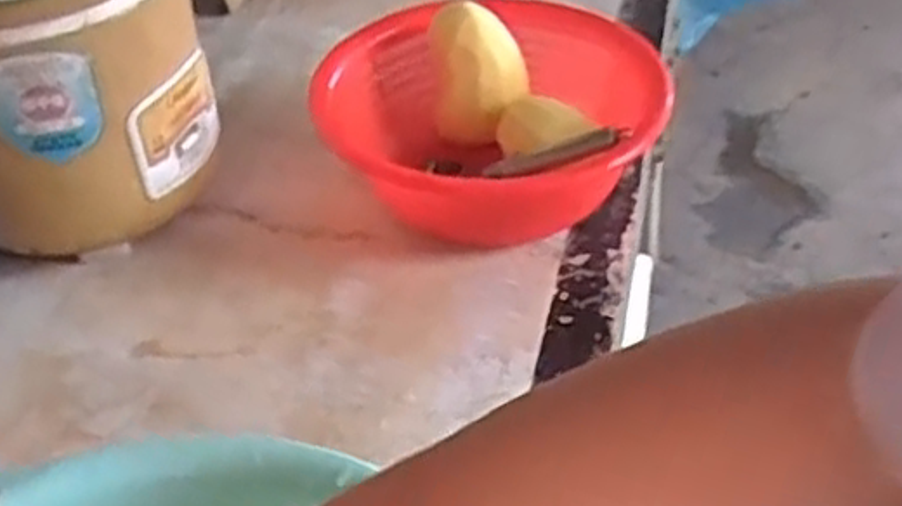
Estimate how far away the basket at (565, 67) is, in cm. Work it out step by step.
Endpoints: (309, 108), (672, 108)
Actual span ≈ 27.0 cm
Apparent span = 672 - 309 = 363 px
Focal length ≈ 1090 px
Distance = focal length * actual span / apparent span = 1090 * 27.0 / 363 = 81.1 cm
